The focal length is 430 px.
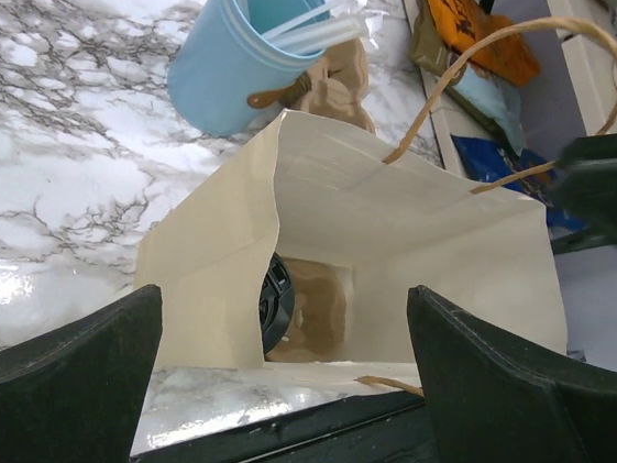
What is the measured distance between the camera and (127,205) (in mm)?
406

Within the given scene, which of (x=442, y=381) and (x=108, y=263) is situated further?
(x=108, y=263)

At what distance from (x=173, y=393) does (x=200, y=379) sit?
0.091 feet

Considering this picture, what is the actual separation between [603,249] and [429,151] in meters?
0.374

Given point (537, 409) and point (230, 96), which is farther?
point (230, 96)

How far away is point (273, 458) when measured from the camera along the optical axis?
429 mm

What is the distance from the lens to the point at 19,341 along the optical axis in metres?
0.333

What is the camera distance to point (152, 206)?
0.420 meters

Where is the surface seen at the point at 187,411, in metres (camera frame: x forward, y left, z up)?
(0.391, 0.112, -0.167)

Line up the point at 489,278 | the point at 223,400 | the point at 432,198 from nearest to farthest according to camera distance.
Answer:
the point at 432,198 → the point at 489,278 → the point at 223,400

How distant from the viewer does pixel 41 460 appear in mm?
79

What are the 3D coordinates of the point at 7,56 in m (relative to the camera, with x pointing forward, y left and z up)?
(0.379, 0.268, 0.156)

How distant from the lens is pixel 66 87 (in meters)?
0.401

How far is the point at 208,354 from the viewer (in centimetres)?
20.5

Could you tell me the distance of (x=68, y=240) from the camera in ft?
1.216

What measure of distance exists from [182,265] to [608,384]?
0.238 metres

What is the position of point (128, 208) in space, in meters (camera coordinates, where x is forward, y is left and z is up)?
(0.406, 0.171, 0.022)

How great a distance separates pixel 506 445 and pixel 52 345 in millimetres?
93

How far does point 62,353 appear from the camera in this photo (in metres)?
0.087

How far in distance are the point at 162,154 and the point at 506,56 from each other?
681mm

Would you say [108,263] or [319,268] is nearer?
[108,263]

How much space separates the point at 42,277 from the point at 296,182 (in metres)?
0.245

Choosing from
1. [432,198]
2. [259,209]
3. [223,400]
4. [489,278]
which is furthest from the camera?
[223,400]
